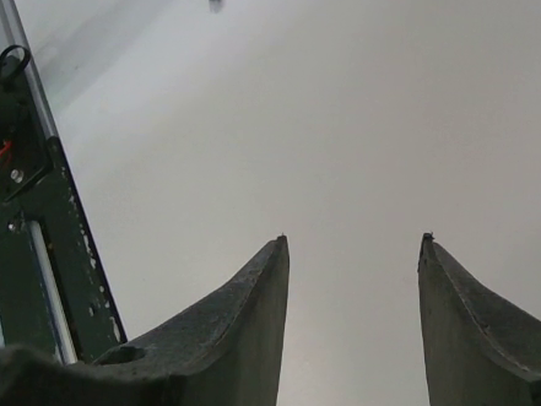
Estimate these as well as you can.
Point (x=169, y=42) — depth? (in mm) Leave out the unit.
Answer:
583
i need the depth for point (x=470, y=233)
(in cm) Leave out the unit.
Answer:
35.6
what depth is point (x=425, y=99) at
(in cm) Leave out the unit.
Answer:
40.6
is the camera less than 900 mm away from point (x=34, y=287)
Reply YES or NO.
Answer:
YES
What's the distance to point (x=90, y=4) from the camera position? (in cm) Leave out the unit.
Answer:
68.1
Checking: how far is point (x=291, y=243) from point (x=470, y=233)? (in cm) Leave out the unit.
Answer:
14.3
